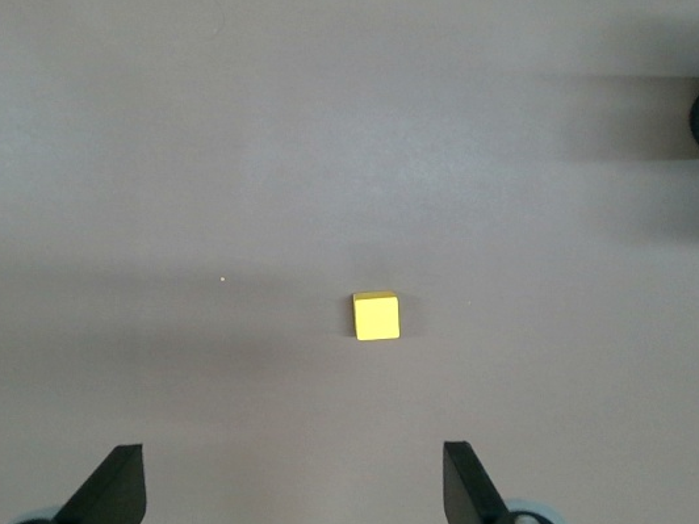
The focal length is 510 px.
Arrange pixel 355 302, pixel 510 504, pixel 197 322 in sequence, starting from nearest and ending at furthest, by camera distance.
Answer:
pixel 355 302
pixel 197 322
pixel 510 504

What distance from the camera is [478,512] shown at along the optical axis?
115mm

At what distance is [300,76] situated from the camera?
2.002ft

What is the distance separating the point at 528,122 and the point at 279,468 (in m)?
0.541

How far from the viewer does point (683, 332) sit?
2.173 feet

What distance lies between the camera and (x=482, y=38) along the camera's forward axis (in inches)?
24.14

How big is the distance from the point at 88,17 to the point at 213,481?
0.603 m

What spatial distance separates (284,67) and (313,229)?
0.197 meters

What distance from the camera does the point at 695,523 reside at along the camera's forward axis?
2.272ft

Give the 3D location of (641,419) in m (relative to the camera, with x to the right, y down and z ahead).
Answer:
(0.382, 0.206, 0.674)

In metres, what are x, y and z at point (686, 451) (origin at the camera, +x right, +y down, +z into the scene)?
(0.444, 0.250, 0.681)

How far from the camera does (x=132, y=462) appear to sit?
14.1 centimetres

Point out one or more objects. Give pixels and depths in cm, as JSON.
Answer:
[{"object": "yellow block", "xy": [376, 317], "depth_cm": 59.6}]

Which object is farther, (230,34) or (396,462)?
(396,462)

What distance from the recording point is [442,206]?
63.4 centimetres

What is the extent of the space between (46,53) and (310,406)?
545 millimetres

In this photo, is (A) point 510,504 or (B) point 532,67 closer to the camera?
(B) point 532,67

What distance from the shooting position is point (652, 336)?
2.171ft
